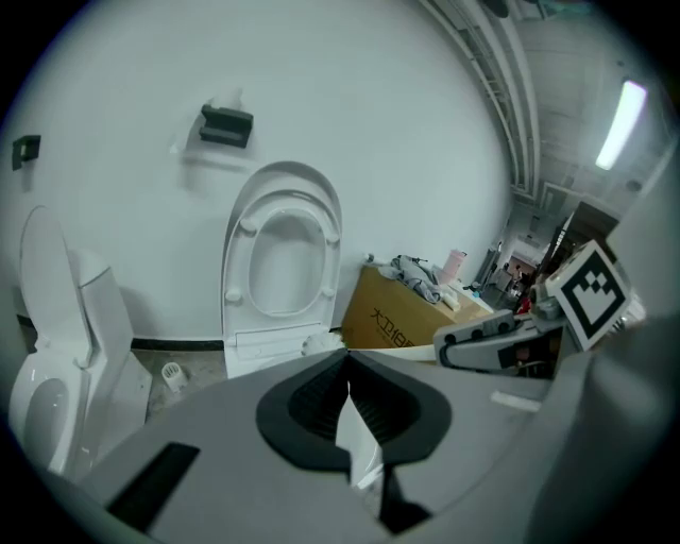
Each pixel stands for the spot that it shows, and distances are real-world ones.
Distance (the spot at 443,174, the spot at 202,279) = 63.8 inches.
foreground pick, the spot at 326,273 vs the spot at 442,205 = The spot at 326,273.
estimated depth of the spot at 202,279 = 23.0 inches.
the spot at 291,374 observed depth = 2.8 inches.
